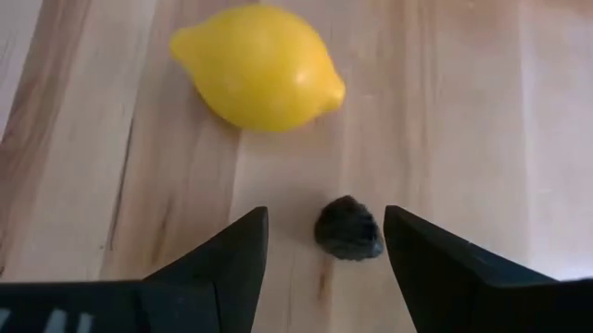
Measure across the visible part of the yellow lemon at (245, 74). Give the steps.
True span ≈ 4.6 cm
Endpoints: (201, 95), (320, 39)
Apparent span = √((320 − 201)² + (95 − 39)²) = 132 px
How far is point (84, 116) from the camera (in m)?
0.119
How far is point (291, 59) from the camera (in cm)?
9.6
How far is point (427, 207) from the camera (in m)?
0.132
